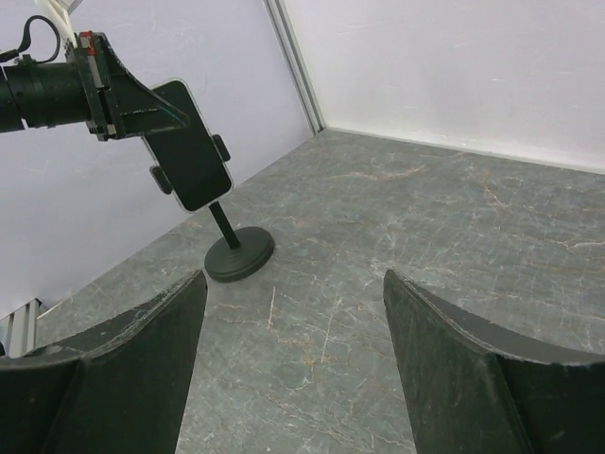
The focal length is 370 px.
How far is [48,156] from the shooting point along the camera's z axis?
0.660 metres

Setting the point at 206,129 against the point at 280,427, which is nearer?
the point at 280,427

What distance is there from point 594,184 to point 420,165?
0.234m

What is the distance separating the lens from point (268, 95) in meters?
0.852

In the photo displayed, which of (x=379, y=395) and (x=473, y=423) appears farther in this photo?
(x=379, y=395)

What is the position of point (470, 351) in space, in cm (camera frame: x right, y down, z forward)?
(3.5, 2.6, 7.6)

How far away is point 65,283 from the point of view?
29.25 inches

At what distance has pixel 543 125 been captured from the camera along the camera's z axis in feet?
1.629

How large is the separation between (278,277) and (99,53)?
32.4 centimetres

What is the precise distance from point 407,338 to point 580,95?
0.486m

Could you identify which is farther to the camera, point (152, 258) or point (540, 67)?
point (152, 258)

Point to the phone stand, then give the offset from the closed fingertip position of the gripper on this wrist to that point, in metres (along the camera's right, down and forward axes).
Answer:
[238,256], offset (-0.090, 0.022, 0.398)

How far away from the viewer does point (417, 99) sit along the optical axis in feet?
2.119

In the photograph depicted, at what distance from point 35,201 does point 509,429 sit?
2.645ft

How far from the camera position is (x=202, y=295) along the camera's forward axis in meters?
0.144

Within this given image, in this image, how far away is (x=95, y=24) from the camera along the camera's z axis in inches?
25.13

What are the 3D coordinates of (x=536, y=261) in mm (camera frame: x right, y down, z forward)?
(242, 35, 376)

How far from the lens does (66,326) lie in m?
0.598
